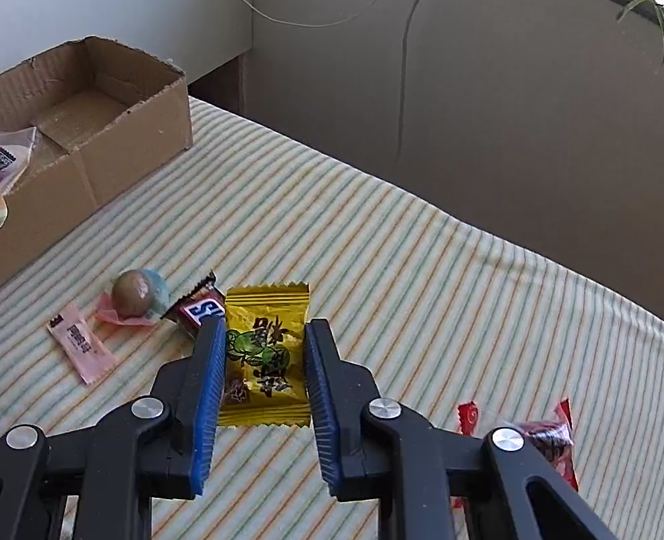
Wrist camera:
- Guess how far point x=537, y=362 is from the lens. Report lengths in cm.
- It's roughly 23.2 cm from the lens.
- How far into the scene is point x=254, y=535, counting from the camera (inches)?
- It's roughly 6.3 in from the lens.
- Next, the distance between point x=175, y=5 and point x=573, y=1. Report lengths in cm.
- Estimated: 54.1 cm.
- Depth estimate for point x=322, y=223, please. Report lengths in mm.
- Somewhere near 273 mm.
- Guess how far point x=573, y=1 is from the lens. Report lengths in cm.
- About 36.8 cm from the camera.
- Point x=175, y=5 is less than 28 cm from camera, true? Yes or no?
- No
